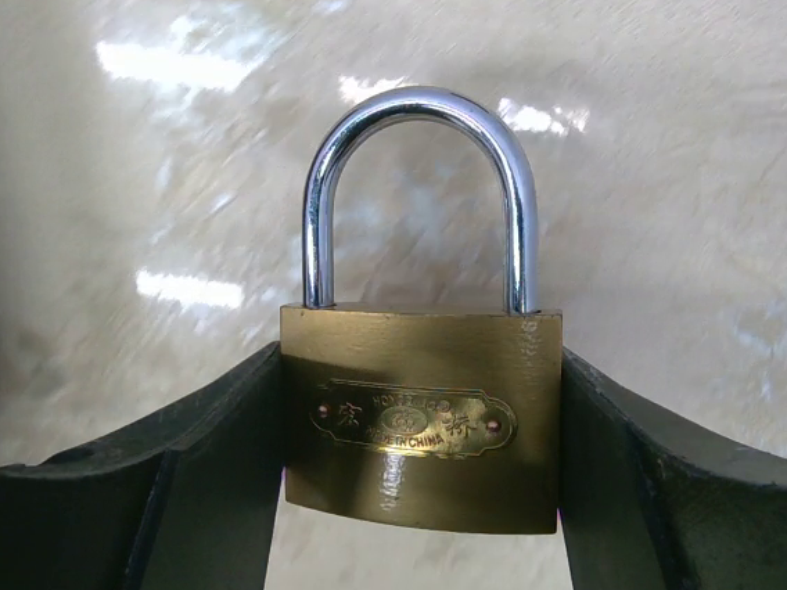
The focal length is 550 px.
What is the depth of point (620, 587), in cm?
8.7
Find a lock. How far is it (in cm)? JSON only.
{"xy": [423, 409], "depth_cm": 11.8}
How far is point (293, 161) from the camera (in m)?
0.162
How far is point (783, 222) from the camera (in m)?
0.162
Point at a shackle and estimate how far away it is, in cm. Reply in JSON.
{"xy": [402, 104], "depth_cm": 11.9}
